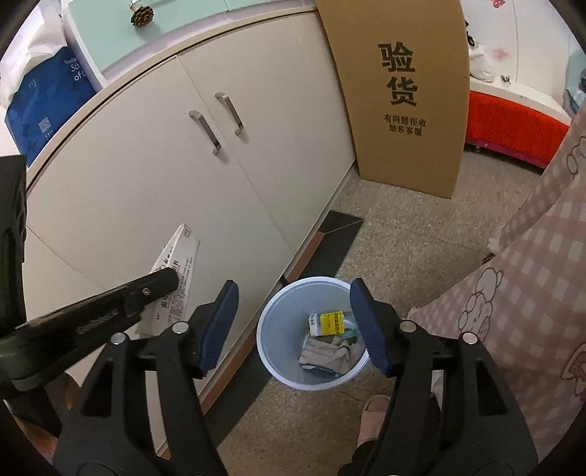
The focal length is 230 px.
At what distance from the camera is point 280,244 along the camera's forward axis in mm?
684

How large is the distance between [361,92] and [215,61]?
51.3cm

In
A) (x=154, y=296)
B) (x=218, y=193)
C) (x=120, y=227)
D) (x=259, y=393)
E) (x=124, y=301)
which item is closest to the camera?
(x=124, y=301)

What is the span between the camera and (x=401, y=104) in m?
0.61

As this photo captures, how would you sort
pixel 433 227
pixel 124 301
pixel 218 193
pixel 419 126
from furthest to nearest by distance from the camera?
pixel 433 227 → pixel 419 126 → pixel 218 193 → pixel 124 301

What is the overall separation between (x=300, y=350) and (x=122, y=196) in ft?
1.94

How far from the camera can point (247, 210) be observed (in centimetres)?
53.6

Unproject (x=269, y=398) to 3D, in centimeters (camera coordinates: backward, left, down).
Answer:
(-54.4, 7.7, 53.6)

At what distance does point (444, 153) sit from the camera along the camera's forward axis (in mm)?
647

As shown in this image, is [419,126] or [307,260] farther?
[307,260]

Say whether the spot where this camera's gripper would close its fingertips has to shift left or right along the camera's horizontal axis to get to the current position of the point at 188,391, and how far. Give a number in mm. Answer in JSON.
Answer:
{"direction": "left", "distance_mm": 30}

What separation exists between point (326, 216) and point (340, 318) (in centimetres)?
46.2

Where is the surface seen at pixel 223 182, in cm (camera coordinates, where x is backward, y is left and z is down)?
(-45.8, 14.9, -9.1)

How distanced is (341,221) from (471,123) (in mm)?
817

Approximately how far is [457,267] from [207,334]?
79.5cm

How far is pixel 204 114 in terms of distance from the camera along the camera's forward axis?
0.37 metres

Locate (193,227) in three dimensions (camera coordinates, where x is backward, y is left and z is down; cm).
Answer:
(-42.6, 20.3, 0.5)

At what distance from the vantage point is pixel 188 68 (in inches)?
11.97

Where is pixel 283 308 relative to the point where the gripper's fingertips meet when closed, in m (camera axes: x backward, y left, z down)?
(-0.382, 0.027, 0.159)

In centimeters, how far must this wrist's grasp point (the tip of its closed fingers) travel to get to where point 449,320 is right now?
21.6

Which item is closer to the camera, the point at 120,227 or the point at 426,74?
the point at 120,227

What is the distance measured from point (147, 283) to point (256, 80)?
0.49 meters

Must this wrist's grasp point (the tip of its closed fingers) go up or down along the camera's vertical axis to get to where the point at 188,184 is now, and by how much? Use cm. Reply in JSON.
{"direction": "up", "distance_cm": 11.3}

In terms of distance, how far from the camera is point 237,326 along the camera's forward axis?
2.021 feet

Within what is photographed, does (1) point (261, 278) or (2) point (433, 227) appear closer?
(1) point (261, 278)

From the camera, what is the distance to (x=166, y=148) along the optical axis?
13.04 inches

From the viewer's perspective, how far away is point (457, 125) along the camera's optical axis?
21.18 inches
